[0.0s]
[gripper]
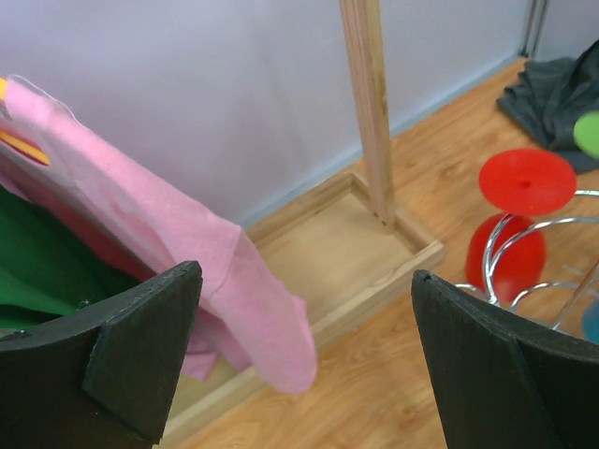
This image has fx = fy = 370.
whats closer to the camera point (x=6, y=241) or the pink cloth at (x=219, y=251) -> The pink cloth at (x=219, y=251).
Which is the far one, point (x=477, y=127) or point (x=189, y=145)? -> Point (x=477, y=127).
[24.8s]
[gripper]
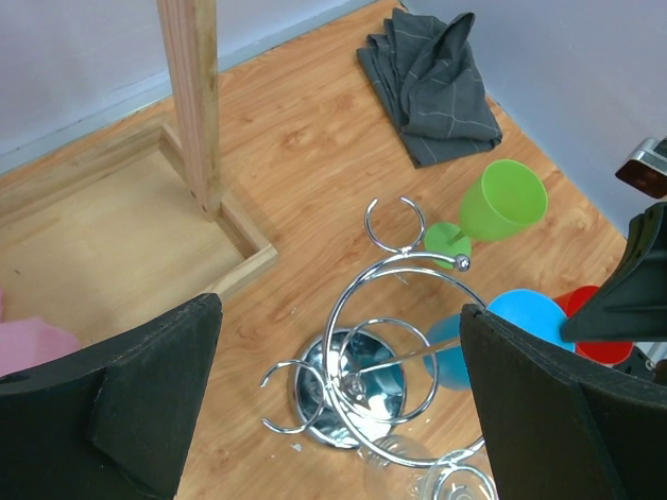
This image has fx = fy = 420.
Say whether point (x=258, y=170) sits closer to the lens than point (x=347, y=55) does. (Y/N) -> Y.
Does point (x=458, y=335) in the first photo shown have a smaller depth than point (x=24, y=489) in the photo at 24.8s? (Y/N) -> N.
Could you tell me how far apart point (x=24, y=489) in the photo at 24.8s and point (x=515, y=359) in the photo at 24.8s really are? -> 100 mm.
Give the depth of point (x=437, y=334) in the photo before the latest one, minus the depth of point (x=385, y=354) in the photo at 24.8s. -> -398 mm.
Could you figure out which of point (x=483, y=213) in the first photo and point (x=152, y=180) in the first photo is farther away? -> Point (x=483, y=213) in the first photo.
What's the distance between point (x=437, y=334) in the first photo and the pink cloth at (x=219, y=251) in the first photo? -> 152 mm.
